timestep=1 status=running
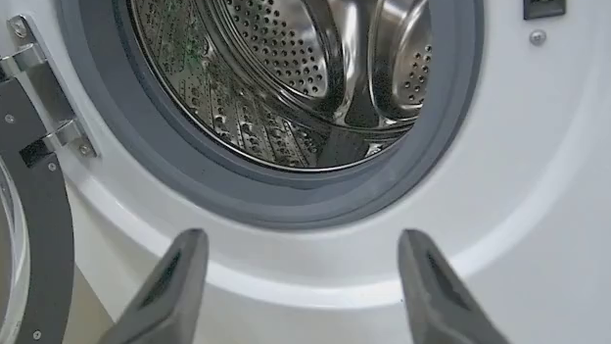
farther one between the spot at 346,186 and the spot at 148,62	The spot at 148,62
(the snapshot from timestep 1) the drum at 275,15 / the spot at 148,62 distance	30.1 centimetres
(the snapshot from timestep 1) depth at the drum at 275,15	73.7 centimetres
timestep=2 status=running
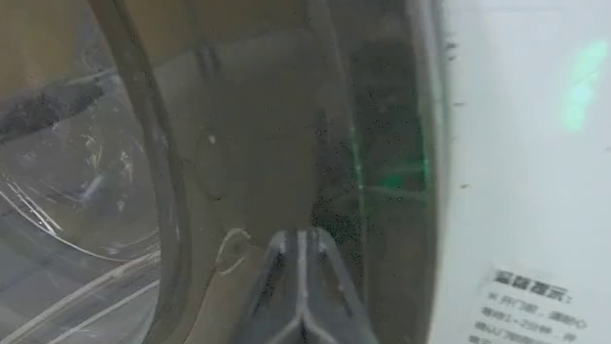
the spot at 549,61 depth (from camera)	11.8 centimetres
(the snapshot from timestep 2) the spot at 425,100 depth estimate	11.4 centimetres
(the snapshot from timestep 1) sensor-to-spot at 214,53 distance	74.6 centimetres
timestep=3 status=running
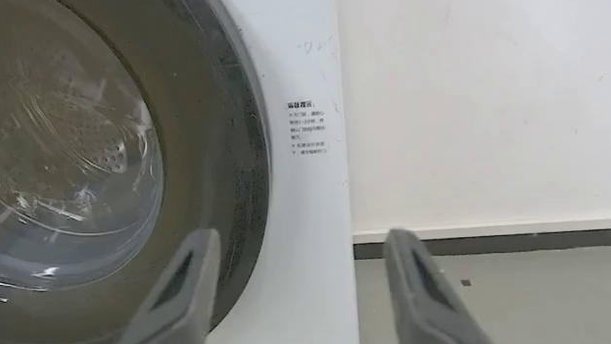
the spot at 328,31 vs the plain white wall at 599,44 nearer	The spot at 328,31
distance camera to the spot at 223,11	36.4 centimetres
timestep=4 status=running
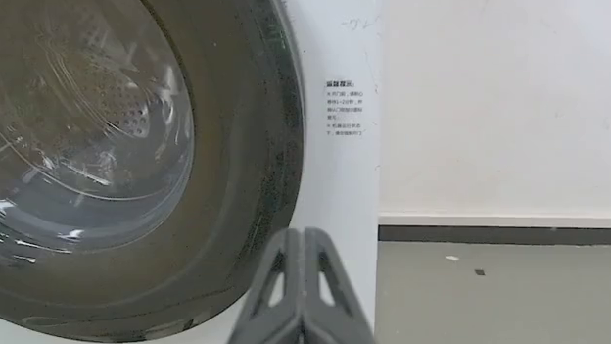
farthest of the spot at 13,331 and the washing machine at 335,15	The spot at 13,331
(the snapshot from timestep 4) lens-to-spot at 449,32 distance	84.3 centimetres
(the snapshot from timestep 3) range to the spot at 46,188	49.7 centimetres
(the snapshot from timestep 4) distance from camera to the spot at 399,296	89.2 centimetres
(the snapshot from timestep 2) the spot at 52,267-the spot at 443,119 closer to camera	The spot at 443,119
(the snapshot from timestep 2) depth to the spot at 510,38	11.9 centimetres
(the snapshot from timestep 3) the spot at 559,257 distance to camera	99.0 centimetres
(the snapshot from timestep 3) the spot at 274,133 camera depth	40.7 centimetres
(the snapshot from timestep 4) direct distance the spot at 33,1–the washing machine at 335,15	26.5 centimetres
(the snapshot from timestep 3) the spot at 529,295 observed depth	88.8 centimetres
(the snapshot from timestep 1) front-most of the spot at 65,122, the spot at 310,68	The spot at 65,122
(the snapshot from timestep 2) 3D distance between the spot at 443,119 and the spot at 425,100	1.3 centimetres
